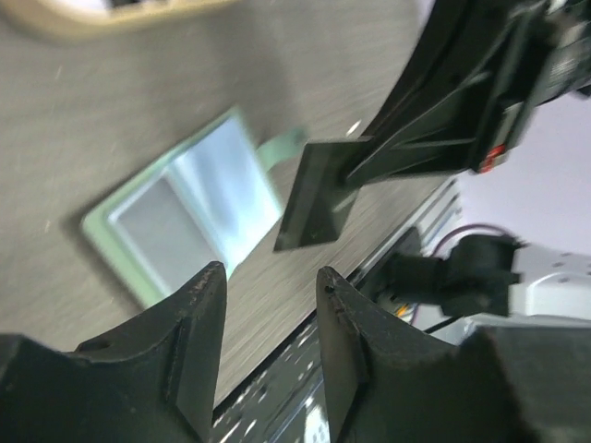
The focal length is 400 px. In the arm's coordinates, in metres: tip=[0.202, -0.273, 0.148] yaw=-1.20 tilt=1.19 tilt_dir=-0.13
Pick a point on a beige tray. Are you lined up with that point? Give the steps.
Beige tray: at (56, 20)
Where the gripper would land, going straight down: (98, 266)
Error right in the image ~ -0.042 m
Error up in the image ~ 0.121 m
Image right, in the arm's axes = (cos(yaw), sin(yaw)) = (cos(-1.20), sin(-1.20)) = (0.362, -0.932)
Image up, in the arm's axes = (-sin(yaw), cos(yaw)) = (0.932, 0.362)
Move = error right * image right + error up * image up = -0.042 * (0.362, -0.932) + 0.121 * (0.932, 0.362) = (0.098, 0.083) m
New position = tip + move = (0.202, -0.273) + (0.098, 0.083) = (0.300, -0.190) m
Length of the move = sqrt(0.098**2 + 0.083**2) = 0.128 m
Lined up (within 0.02 m)? 0.128 >= 0.02, so no
